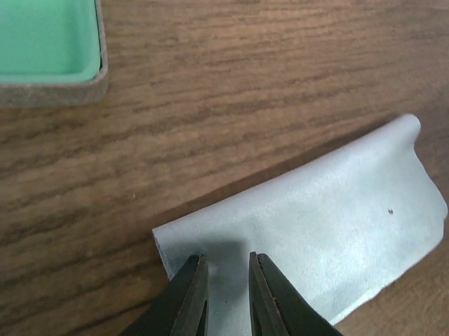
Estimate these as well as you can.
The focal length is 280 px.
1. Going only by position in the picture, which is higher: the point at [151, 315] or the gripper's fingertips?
The gripper's fingertips are higher in the picture.
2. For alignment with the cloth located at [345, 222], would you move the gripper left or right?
Right!
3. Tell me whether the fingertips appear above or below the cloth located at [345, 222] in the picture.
In the picture, the fingertips are below the cloth located at [345, 222].
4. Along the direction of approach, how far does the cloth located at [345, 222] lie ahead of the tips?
Close to 0.029 m.
